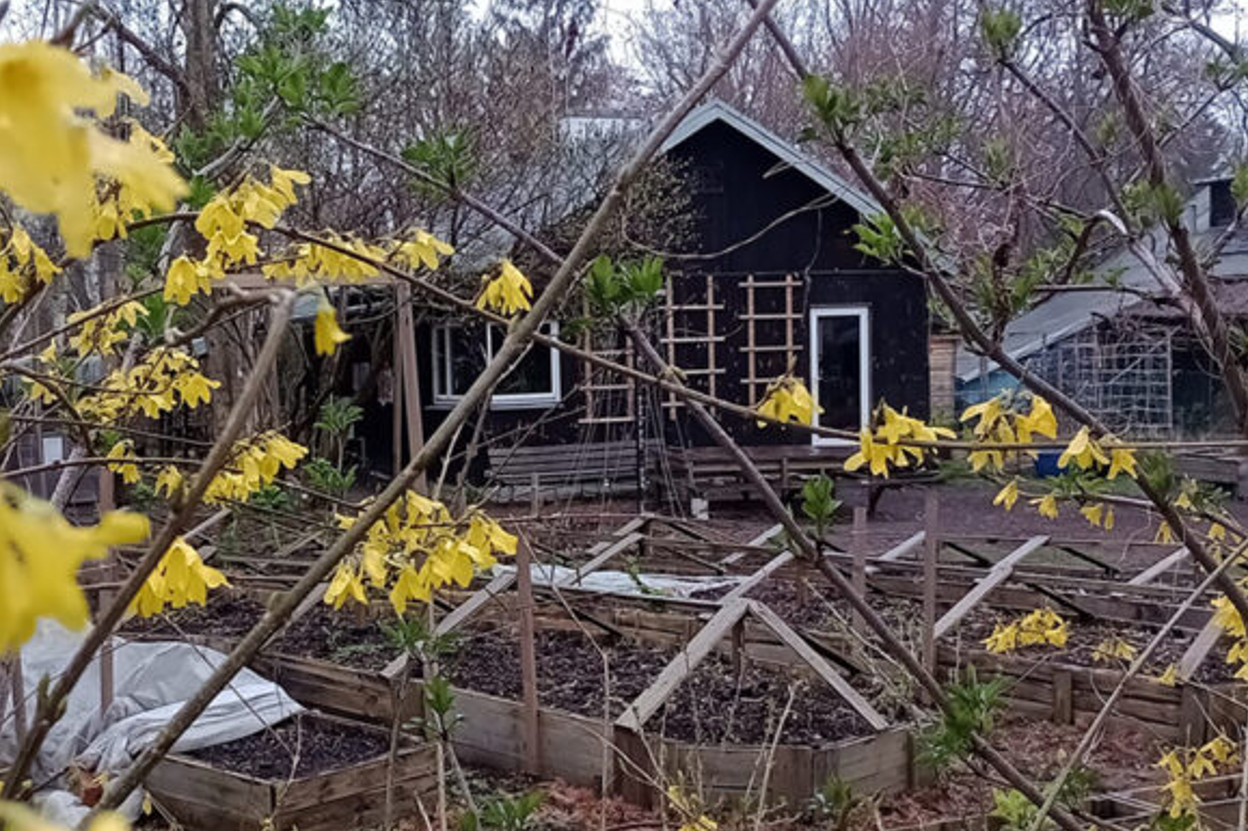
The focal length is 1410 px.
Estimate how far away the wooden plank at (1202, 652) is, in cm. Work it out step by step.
Opposite edges: (1221, 618), (1179, 678)
True size ≈ 32.6 cm
Size in pixels = √((1221 - 1179)² + (678 - 618)²) = 73 px
Depth = focal length · true size / size in pixels = 1410 · 32.6 / 73 = 629.7 cm
